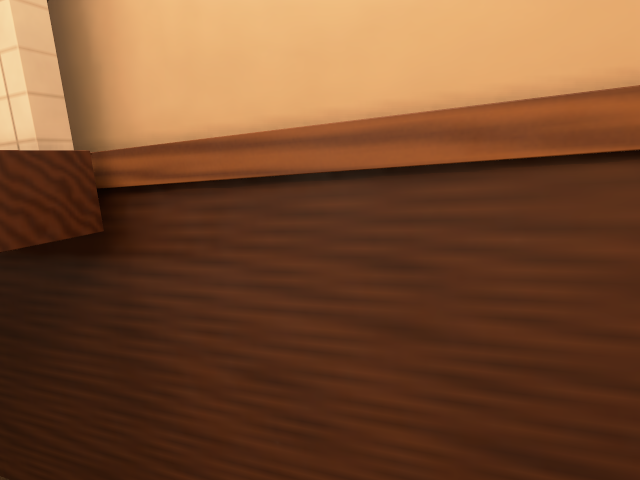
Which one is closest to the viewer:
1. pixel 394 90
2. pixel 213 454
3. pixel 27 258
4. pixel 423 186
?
pixel 423 186

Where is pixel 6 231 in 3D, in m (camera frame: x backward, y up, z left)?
(-0.693, 0.014, 0.535)

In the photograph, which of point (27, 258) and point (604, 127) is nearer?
point (604, 127)

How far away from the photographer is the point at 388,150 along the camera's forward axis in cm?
64.2

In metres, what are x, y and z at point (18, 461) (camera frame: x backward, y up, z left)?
(-1.315, -0.717, 0.976)

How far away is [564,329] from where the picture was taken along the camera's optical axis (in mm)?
612

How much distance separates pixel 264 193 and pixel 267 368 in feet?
1.19

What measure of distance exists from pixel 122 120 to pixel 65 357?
0.66 meters

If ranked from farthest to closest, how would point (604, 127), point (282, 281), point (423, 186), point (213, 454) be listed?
point (213, 454) > point (282, 281) > point (423, 186) > point (604, 127)

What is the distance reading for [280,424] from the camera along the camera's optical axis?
86.2cm

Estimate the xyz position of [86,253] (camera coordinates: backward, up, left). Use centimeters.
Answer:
(-99.3, -3.3, 57.1)

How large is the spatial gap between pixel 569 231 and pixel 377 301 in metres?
0.32

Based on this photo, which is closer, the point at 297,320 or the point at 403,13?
the point at 403,13

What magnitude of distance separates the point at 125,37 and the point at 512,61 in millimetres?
802

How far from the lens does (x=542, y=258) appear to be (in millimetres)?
605

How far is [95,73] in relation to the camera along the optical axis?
961 millimetres

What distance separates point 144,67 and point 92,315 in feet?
2.03

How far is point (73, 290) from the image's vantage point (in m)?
1.04

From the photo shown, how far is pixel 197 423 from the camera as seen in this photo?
3.146 feet

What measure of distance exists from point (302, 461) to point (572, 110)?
806 mm

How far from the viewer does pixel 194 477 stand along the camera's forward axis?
1.00m

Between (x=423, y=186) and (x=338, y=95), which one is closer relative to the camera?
(x=423, y=186)

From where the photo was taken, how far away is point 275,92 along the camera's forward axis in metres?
0.79
